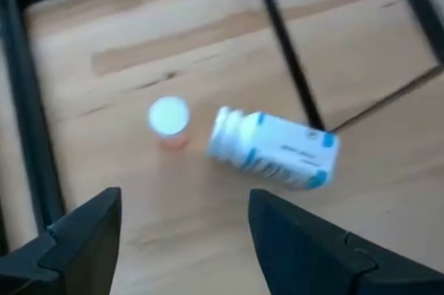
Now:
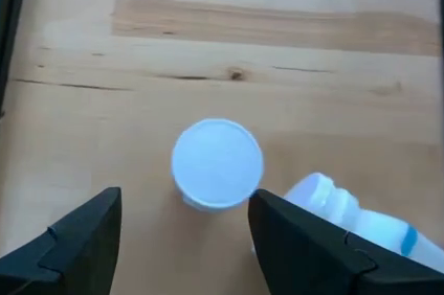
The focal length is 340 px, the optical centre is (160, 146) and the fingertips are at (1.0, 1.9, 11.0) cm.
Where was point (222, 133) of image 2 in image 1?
[167, 104]
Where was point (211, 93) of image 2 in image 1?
[160, 89]
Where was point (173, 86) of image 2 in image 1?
[140, 92]
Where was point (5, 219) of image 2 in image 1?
[77, 194]
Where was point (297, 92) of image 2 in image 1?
[206, 71]
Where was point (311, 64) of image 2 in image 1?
[209, 54]
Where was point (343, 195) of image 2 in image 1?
[235, 113]
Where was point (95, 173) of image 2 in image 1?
[116, 156]
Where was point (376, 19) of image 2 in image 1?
[235, 18]
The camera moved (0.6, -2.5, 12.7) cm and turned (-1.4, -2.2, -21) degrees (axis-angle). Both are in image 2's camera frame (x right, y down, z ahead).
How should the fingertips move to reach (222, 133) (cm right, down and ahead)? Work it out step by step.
In image 1: (167, 104)
Lens distortion: small
Corrected for the turn = (167, 104) rotated by (1.4, 2.2, 21) degrees = (196, 103)
Shift in y = 103 − 133 = -30 px
Pixels from centre = 103 − 146 = -43 px
Depth = (focal length × move down − pixels from centre × move ahead) ÷ shift = (340 × (-2.5) − (-43) × 12.7) ÷ (-30) = (-850 − (-546.1)) ÷ (-30) = -303.9 ÷ (-30) = 10.1 cm
Right of the camera = (x − centre x) × depth ÷ focal length = (222 − 160) × 10.1 ÷ 340 = 1.8 cm
Down from the camera = (y − centre y) × depth ÷ focal length = (133 − 146) × 10.1 ÷ 340 = -0.4 cm
Offset = (right, down, depth) − fingertips = (1.8, -0.4, 10.1) − (1.0, 1.9, 11.0) = (0.8, -2.3, -0.9) cm
Between the fingers? no
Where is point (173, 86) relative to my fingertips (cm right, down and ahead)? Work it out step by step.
In image 1: (140, 92)
Lens distortion: small
Corrected for the turn = (140, 92) rotated by (1.4, 2.2, 21) degrees = (175, 82)
Shift in y = 82 − 86 = -4 px, too small to triangulate
Estimated depth ≈ 16.7 cm
Right of the camera = (x − centre x) × depth ÷ focal length = (173 − 160) × 16.7 ÷ 340 = 0.6 cm
Down from the camera = (y − centre y) × depth ÷ focal length = (86 − 146) × 16.7 ÷ 340 = -2.9 cm
Offset = (right, down, depth) − fingertips = (0.6, -2.9, 16.7) − (1.0, 1.9, 11.0) = (-0.4, -4.8, 5.7) cm
Between the fingers? no
